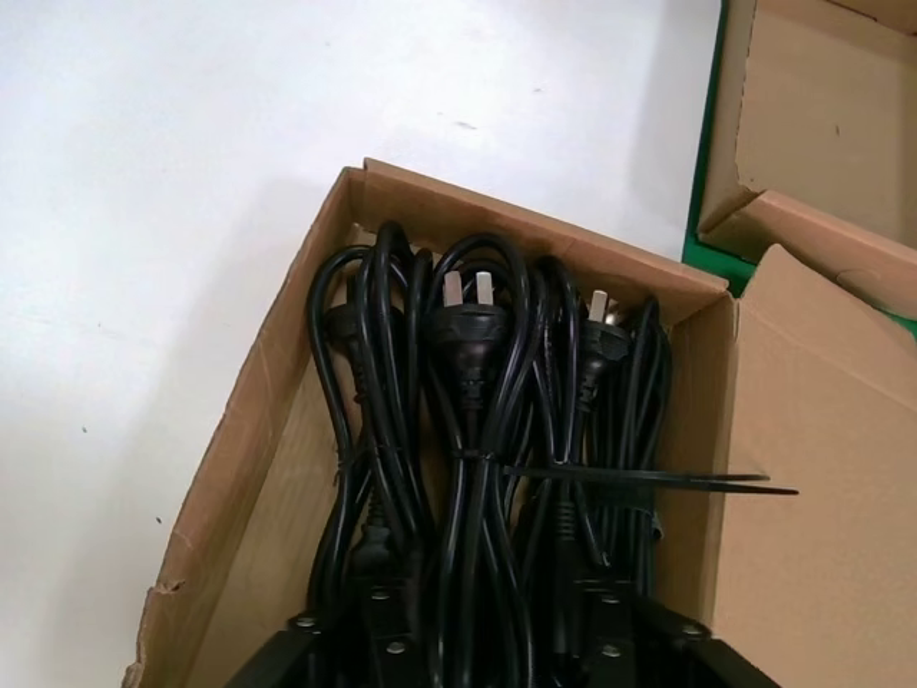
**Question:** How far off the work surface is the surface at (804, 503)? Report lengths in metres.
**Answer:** 0.036 m

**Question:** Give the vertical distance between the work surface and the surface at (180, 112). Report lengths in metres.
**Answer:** 0.000 m

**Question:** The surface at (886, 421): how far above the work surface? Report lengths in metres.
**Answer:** 0.016 m

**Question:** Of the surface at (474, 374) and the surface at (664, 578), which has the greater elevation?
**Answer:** the surface at (474, 374)

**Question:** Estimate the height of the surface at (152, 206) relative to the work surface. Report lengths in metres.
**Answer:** 0.000 m

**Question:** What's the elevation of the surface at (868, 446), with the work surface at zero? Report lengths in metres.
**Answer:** 0.020 m

